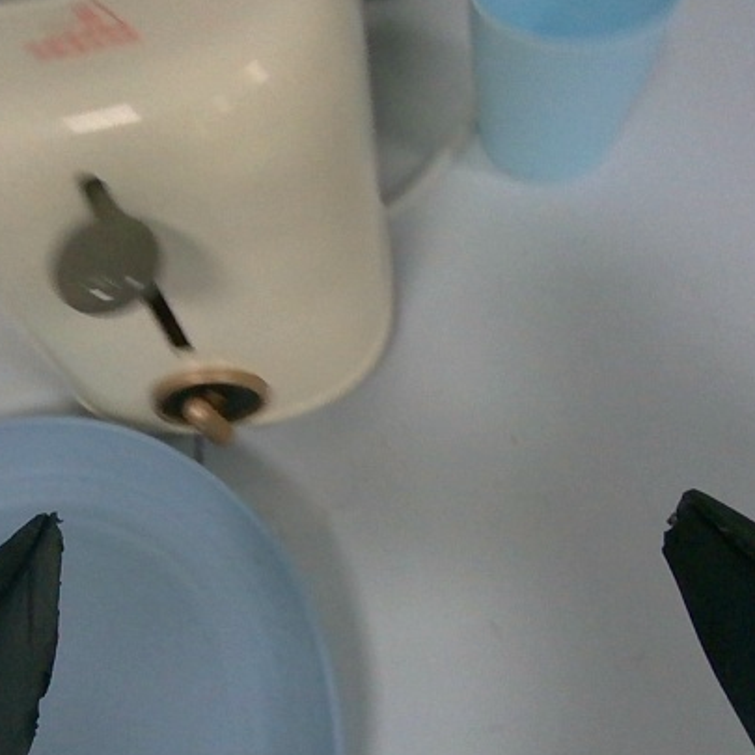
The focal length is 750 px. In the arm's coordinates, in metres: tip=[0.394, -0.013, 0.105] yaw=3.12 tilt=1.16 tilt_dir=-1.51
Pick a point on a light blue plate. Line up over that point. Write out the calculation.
Light blue plate: at (191, 679)
Spot straight below the gripper: (391, 737)
Offset right in the picture ~ -0.069 m
Offset up in the picture ~ 0.019 m
Picture right, in the arm's axes = (cos(yaw), sin(yaw)) = (cos(3.12), sin(3.12)) = (-1.000, 0.022)
Picture up, in the arm's axes = (-sin(yaw), cos(yaw)) = (-0.022, -1.000)
Move = offset right * picture right + offset up * picture up = -0.069 * (-1.000, 0.022) + 0.019 * (-0.022, -1.000) = (0.069, -0.021) m
New position = tip + move = (0.394, -0.013) + (0.069, -0.021) = (0.463, -0.034) m
Distance to move = sqrt(0.069**2 + (-0.021)**2) = 0.072 m
Lined up before moving (within 0.02 m)? 0.072 >= 0.02, so no
